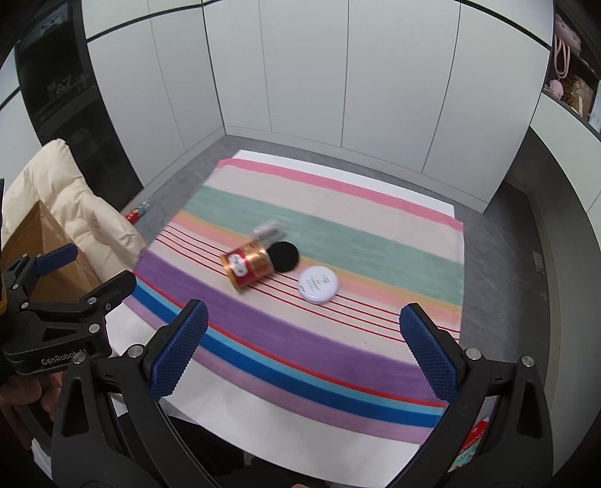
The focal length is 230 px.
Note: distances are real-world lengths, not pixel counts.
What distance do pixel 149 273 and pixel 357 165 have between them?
1.188m

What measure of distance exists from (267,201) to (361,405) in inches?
15.12

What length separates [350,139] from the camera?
45.54 inches

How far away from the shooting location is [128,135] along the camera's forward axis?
87.0 centimetres

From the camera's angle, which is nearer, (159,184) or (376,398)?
(376,398)

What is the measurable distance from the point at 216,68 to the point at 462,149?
1512 millimetres

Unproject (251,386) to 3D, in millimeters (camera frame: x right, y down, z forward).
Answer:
(-64, 193, 247)

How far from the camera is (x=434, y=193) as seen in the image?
1.119 metres

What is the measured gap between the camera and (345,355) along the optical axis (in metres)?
0.271

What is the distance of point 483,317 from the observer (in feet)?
2.273

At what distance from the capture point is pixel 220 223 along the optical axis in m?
0.412

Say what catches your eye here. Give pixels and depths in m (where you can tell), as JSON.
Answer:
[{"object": "cream padded chair", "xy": [75, 203]}, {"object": "white round tin", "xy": [319, 284], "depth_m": 0.318}, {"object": "cardboard box", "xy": [38, 240]}, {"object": "black round lid", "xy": [286, 256], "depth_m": 0.360}, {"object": "striped cloth", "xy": [376, 233], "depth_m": 0.391}]

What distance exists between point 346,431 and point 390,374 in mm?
95

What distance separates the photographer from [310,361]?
10.55 inches

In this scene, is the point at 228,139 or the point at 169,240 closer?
the point at 169,240

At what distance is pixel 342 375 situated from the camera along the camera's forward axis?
0.254 m

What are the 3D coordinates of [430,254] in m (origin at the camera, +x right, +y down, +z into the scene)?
(0.226, 0.031, 0.360)

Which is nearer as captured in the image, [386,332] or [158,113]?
[386,332]
